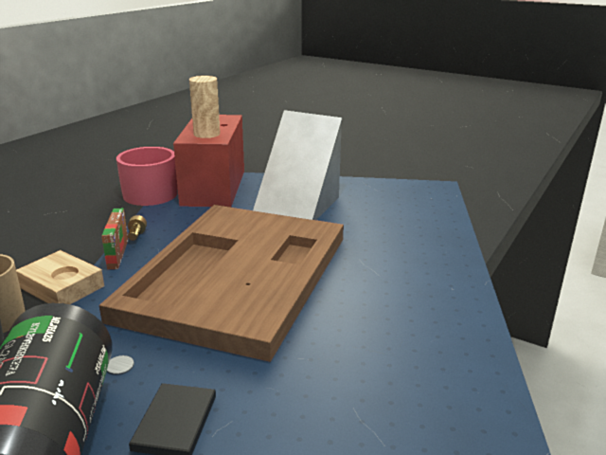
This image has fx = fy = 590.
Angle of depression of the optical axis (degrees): 27
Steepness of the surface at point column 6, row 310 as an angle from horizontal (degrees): 89
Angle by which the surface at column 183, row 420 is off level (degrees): 0
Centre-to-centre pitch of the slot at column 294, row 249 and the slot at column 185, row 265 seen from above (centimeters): 10.6
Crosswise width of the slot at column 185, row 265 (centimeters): 5.2
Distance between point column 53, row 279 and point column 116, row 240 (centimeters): 7.2
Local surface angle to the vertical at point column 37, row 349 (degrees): 82
